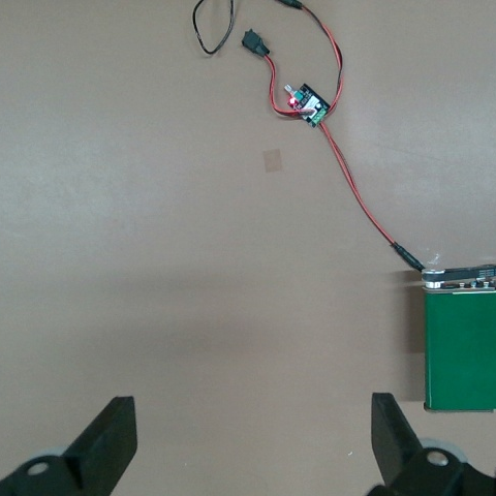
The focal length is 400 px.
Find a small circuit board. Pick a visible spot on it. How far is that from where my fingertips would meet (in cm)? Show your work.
Where the fingertips would meet: at (256, 403), depth ≈ 16.4 cm
Small circuit board: at (304, 98), depth ≈ 53.1 cm
Forward = object depth - fingertip depth = 53.1 - 16.4 = 36.7 cm
Right of the fingertips ≈ 4.1 cm
Down from the fingertips ≈ -26.7 cm
Total distance = sqrt(forward^2 + right^2 + down^2) = sqrt(36.7^2 + 4.1^2 + (-26.7)^2) = 45.6 cm
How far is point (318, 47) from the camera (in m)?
0.529
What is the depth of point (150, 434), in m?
0.606
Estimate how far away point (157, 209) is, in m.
0.569
